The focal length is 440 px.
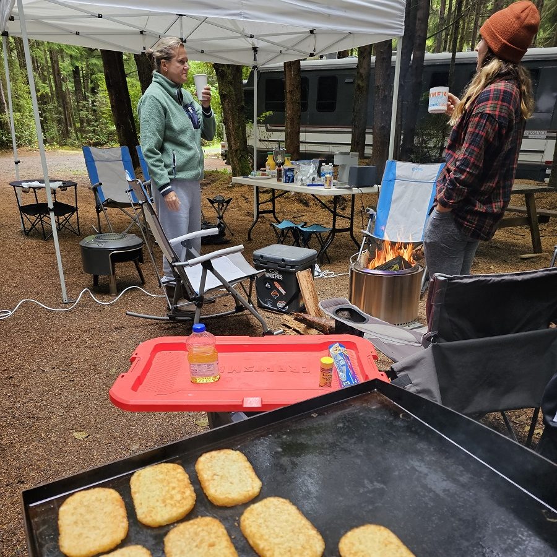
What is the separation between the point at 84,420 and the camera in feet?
7.77

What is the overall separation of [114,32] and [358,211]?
461 centimetres

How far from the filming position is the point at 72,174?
1217 centimetres

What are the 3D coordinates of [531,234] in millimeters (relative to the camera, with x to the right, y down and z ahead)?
(3128, -546, 5379)

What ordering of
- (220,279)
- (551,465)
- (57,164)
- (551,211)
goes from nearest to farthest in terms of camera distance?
(551,465), (220,279), (551,211), (57,164)

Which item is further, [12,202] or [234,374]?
[12,202]

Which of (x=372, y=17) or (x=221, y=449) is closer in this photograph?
(x=221, y=449)

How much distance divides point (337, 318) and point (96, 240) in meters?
2.74

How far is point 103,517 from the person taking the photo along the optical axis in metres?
0.92

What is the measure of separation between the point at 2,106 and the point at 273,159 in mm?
17744

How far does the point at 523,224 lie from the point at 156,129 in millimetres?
4492

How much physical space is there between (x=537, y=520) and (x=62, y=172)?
13.8 meters

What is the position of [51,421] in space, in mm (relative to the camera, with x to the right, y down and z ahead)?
(-1224, 771, 2346)

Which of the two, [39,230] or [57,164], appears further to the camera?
[57,164]

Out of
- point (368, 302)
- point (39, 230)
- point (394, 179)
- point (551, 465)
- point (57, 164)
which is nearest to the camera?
point (551, 465)

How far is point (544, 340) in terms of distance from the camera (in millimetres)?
1672

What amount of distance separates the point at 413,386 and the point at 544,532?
2.29ft

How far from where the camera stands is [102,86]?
24.2 meters

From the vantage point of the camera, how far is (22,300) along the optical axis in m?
3.99

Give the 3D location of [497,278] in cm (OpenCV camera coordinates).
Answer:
(80, 0, 159)

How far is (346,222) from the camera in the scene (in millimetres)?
7211

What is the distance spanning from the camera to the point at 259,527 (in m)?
0.91

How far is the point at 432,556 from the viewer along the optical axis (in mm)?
844
